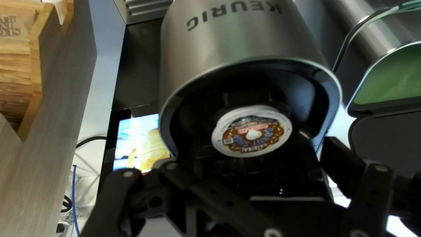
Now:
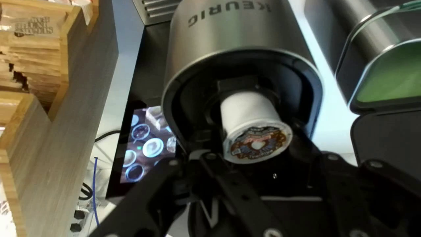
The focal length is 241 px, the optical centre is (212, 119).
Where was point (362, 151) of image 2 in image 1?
[361, 154]
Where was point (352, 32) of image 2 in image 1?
[350, 33]
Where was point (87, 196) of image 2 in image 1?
[67, 207]
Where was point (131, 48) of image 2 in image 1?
[111, 49]
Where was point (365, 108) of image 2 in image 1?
[362, 111]
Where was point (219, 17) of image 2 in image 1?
[224, 20]
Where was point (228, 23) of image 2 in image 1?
[236, 28]
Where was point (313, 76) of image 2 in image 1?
[332, 87]
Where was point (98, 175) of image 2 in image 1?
[77, 184]
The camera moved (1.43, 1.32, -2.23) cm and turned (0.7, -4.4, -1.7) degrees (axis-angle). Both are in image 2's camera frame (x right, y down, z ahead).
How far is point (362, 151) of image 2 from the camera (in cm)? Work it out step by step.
Match in image 1: (361, 154)
Lens distortion: small
Corrected for the turn = (361, 154) rotated by (-0.7, 4.4, 1.7) degrees = (387, 164)
Parallax in x = 387 - 362 = 25 px
Pixels from centre = 387 - 212 = 175 px
Depth = (focal length × move right - pixels from centre × move ahead) / parallax = (241 × 1.43 - 175 × (-2.23)) / 25 = (344.63 - (-390.25)) / 25 = 734.88 / 25 = 29.4 cm
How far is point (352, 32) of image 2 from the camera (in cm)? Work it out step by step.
Match in image 1: (350, 33)
Lens distortion: small
Corrected for the turn = (350, 33) rotated by (-0.7, 4.4, 1.7) degrees = (378, 37)
Parallax in x = 378 - 352 = 26 px
Pixels from centre = 378 - 212 = 166 px
Depth = (focal length × move right - pixels from centre × move ahead) / parallax = (241 × 1.43 - 166 × (-2.23)) / 26 = (344.63 - (-370.18)) / 26 = 714.81 / 26 = 27.5 cm
